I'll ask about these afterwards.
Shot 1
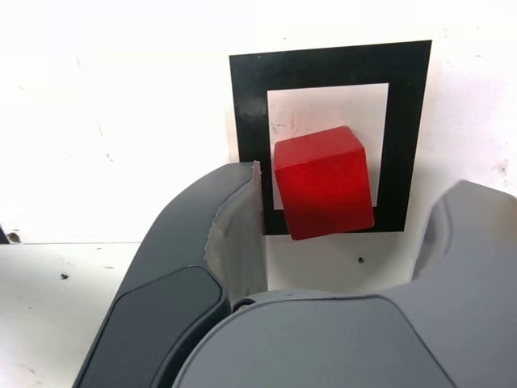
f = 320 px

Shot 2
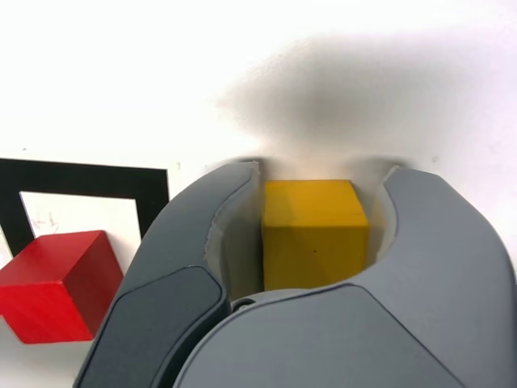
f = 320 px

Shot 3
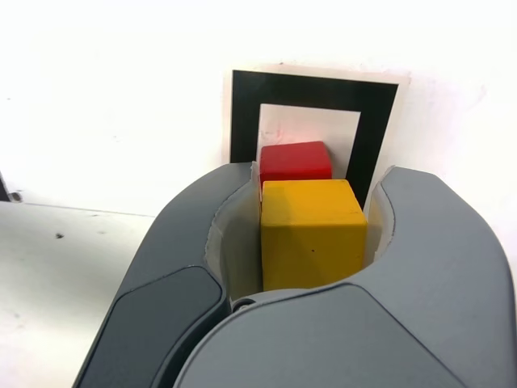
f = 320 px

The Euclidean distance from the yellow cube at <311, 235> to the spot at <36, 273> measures 10.8 in.
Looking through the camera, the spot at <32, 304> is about 11.9 in away.
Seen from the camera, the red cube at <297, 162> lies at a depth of 7.0 in.
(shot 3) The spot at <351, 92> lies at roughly 7.3 in from the camera.
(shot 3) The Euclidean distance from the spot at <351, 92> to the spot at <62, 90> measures 7.0 in.
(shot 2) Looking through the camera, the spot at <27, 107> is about 5.6 in away.
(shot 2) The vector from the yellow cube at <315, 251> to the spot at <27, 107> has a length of 5.6 in.
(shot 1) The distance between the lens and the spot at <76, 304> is 9.5 in.
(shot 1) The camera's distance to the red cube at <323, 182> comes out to 5.5 in.
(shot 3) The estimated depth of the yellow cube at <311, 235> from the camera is 4.8 in.
